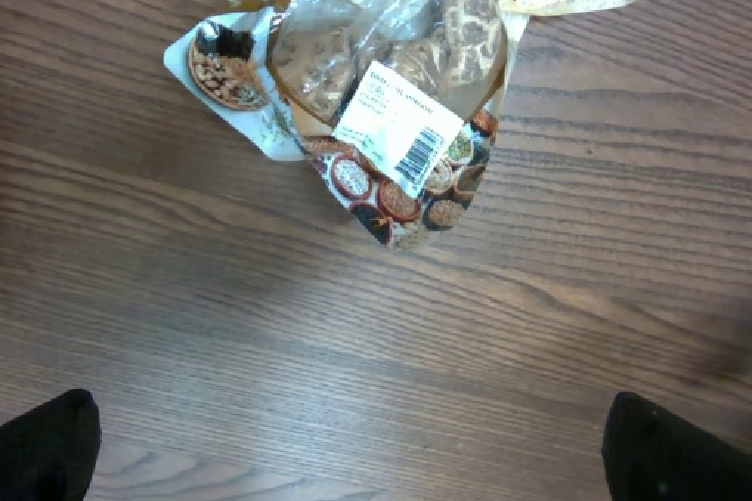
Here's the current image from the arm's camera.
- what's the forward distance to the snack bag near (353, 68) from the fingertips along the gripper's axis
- Around 13.6 cm to go.
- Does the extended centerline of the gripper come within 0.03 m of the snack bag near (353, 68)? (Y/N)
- N
